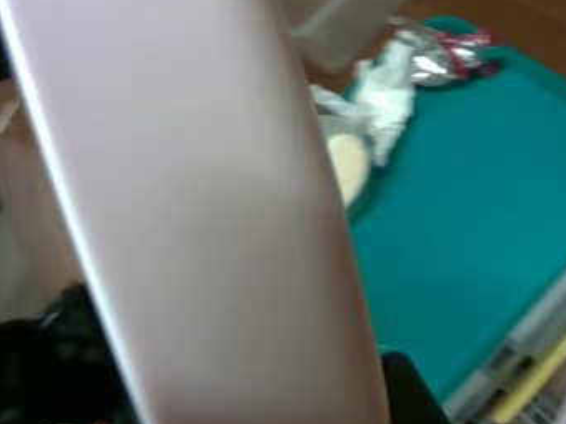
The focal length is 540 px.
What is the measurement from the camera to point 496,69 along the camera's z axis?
518mm

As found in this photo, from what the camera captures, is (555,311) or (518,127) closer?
(555,311)

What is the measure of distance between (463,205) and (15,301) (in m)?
1.939

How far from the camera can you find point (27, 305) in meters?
2.008

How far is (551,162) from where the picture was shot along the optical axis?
46.1 cm

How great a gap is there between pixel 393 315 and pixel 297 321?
1.451 feet

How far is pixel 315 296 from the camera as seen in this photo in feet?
0.203

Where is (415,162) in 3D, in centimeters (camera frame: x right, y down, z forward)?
(13.4, -5.0, 53.0)

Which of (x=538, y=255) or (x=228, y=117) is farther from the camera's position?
(x=538, y=255)

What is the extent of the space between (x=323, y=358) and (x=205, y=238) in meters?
0.019

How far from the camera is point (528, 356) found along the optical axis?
37.2cm

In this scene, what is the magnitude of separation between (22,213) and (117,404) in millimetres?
381

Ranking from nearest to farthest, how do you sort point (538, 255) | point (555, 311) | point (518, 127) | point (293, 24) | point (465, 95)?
point (555, 311)
point (538, 255)
point (518, 127)
point (465, 95)
point (293, 24)

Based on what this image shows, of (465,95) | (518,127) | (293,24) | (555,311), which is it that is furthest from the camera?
(293,24)

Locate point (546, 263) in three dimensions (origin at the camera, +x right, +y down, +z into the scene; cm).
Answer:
(22.1, 4.4, 43.4)

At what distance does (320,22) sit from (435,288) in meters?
0.284

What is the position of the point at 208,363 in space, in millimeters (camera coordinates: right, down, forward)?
(-8, 16, 60)

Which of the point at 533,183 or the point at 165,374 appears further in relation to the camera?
the point at 533,183

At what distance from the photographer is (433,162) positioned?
1.703 feet

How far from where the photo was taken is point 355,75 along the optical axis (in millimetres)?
608

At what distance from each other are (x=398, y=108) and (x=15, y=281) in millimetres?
1931

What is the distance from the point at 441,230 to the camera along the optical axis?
0.490m

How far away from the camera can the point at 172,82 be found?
59mm
